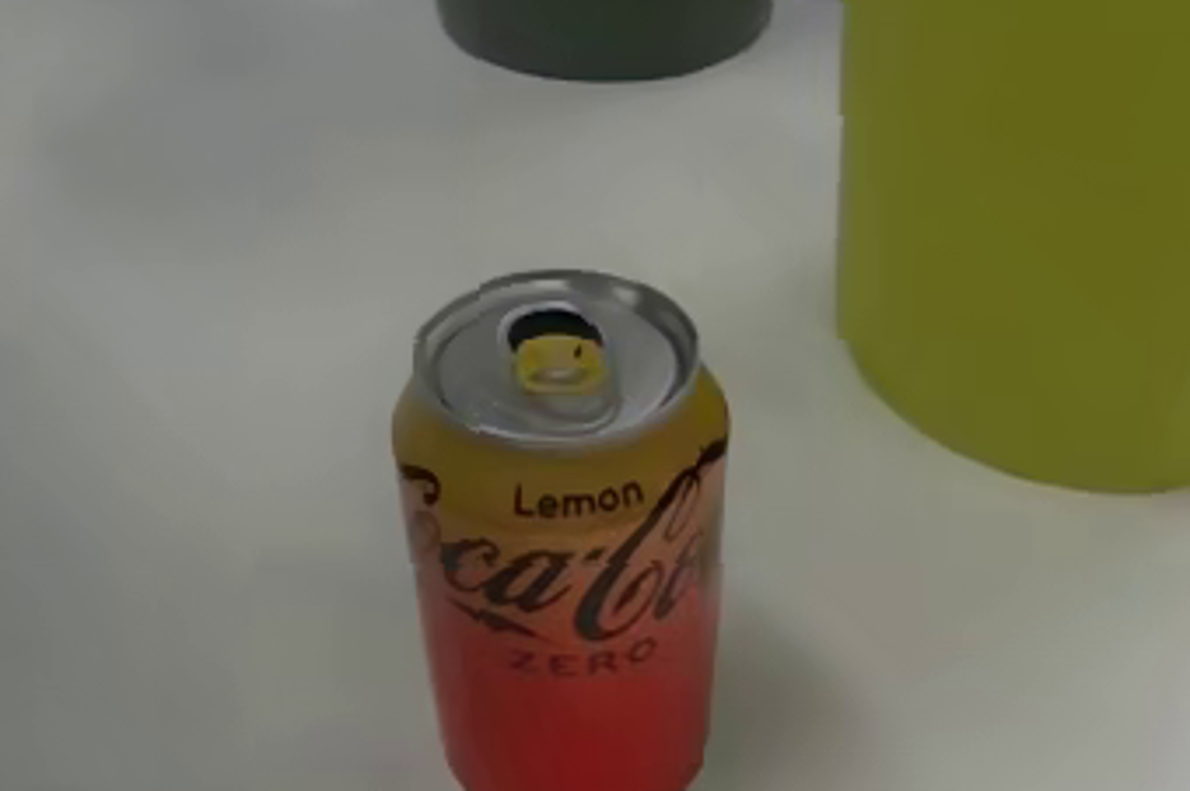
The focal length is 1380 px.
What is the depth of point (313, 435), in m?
0.44
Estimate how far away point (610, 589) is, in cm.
26.3
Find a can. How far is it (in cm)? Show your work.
Position in the image: (561, 603)
Opposite edges: (411, 554), (719, 554)
Size in pixels = 719 − 411 = 308 px
Real size ≈ 6.2 cm
Depth = focal length × real size ÷ size in pixels = 1380 × 6.2 ÷ 308 = 27.8 cm
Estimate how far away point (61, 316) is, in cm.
48.1
